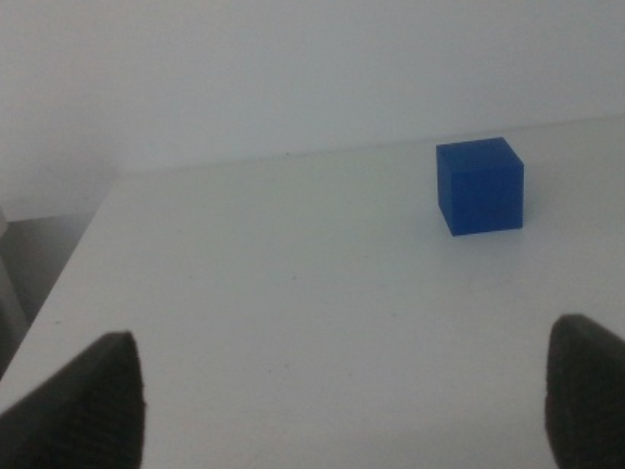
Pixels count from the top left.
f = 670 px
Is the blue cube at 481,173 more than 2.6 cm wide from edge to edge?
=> yes
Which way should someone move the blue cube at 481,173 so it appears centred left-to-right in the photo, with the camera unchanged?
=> left
